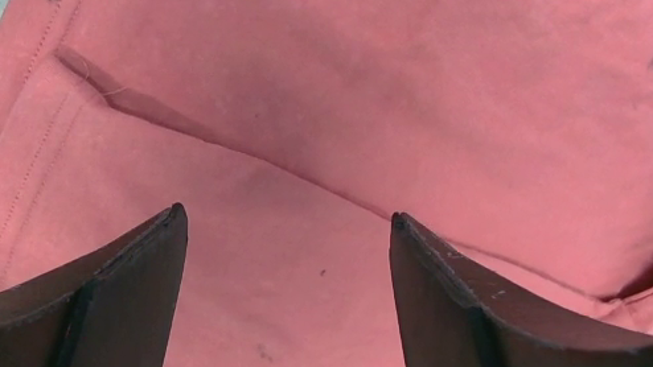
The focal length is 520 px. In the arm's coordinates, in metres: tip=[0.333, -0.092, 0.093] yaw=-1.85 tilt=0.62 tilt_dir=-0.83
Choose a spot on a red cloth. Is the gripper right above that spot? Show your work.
Red cloth: at (299, 38)
Going straight down, the gripper lands at: (228, 136)
Error right in the image ~ 0.030 m
Error up in the image ~ 0.041 m
Image right, in the arm's axes = (cos(yaw), sin(yaw)) = (cos(-1.85), sin(-1.85)) = (-0.276, -0.961)
Image up, in the arm's axes = (-sin(yaw), cos(yaw)) = (0.961, -0.276)
Move = error right * image right + error up * image up = 0.030 * (-0.276, -0.961) + 0.041 * (0.961, -0.276) = (0.031, -0.040) m
Target = tip + move = (0.333, -0.092) + (0.031, -0.040) = (0.364, -0.132) m
Length of the move = sqrt(0.031**2 + (-0.040)**2) = 0.051 m
Lined up (within 0.02 m)? 0.051 >= 0.02, so no
